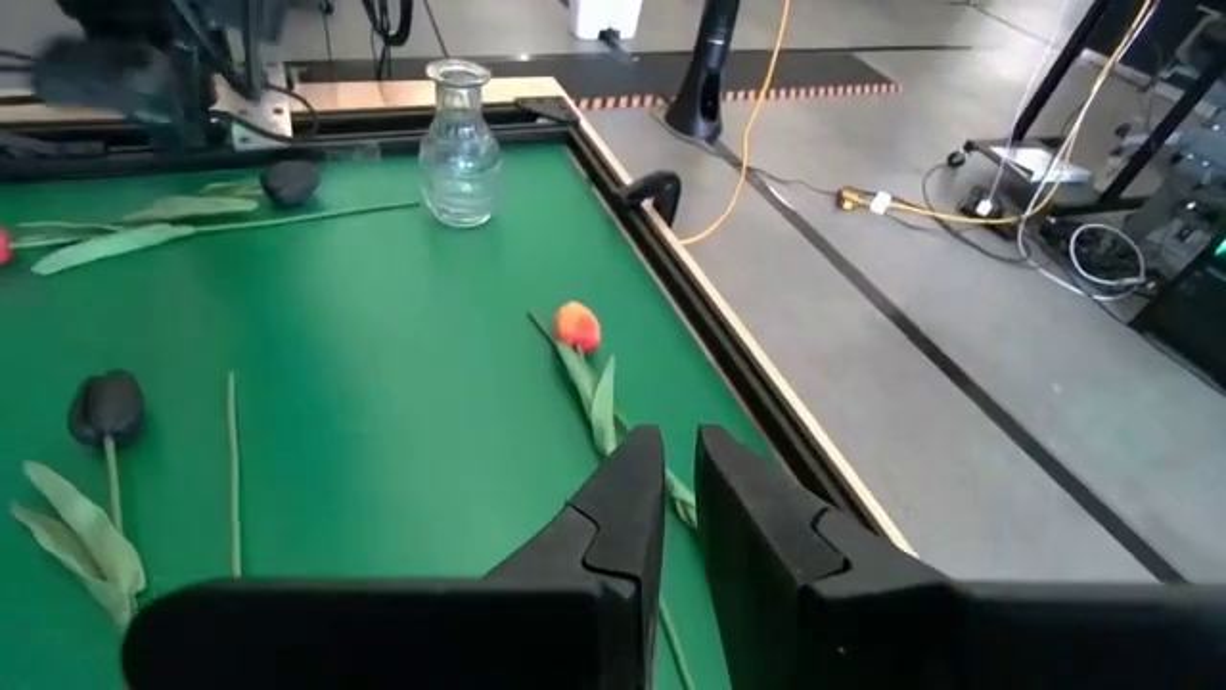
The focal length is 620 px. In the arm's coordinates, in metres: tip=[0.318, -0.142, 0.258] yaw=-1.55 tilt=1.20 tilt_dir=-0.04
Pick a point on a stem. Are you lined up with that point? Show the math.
Stem: at (108, 441)
Where the gripper would land if it went straight down: below the image
Offset right in the image ≈ -0.275 m
Offset up in the image ≈ 0.157 m
Image right, in the arm's axes = (cos(yaw), sin(yaw)) = (cos(-1.55), sin(-1.55)) = (0.021, -1.000)
Image up, in the arm's axes = (-sin(yaw), cos(yaw)) = (1.000, 0.021)
Move = offset right × image right + offset up × image up = -0.275 × (0.021, -1.000) + 0.157 × (1.000, 0.021) = (0.151, 0.278) m
Target = tip + move = (0.318, -0.142) + (0.151, 0.278) = (0.469, 0.136) m
Length of the move = √(0.151² + 0.278²) = 0.316 m
Lined up (within 0.02 m)? 0.316 ≥ 0.02, so no
